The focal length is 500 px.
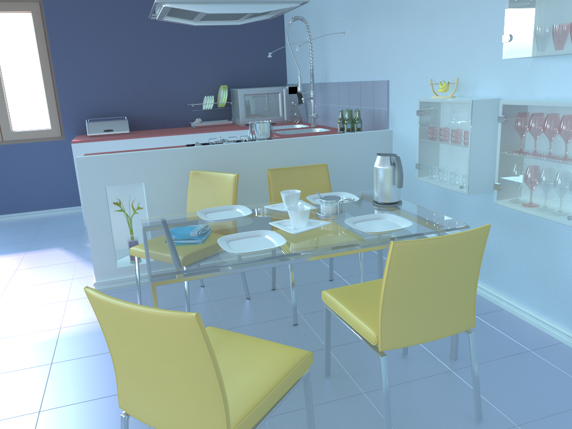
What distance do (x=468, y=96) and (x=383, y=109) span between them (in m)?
0.87

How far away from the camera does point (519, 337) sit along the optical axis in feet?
7.20

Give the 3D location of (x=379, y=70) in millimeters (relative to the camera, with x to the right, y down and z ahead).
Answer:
(633, -979, 3372)

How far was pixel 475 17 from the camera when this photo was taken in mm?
2415

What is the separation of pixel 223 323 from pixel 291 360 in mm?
1123

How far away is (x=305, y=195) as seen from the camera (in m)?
2.70

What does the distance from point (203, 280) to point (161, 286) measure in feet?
0.83

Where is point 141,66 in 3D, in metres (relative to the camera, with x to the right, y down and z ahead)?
(-1.39, -1.42, 4.77)

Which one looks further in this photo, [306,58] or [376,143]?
[306,58]

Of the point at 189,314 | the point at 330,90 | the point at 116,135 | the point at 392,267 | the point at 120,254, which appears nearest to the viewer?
the point at 189,314

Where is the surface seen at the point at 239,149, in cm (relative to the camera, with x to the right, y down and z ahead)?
(-28, -40, 301)

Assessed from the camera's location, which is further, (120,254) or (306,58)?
(306,58)

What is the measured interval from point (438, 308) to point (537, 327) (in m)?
1.02

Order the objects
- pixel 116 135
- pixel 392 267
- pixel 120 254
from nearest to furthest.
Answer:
1. pixel 392 267
2. pixel 120 254
3. pixel 116 135

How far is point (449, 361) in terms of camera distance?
204cm

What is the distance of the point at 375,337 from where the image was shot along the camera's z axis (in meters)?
1.54

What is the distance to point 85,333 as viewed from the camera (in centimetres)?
244

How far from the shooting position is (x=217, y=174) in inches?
104

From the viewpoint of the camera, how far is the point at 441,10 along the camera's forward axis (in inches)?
105

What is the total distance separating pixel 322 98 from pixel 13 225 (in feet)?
9.97

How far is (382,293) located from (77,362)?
57.5 inches

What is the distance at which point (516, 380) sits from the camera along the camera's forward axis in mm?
1893

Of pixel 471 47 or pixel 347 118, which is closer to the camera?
pixel 471 47
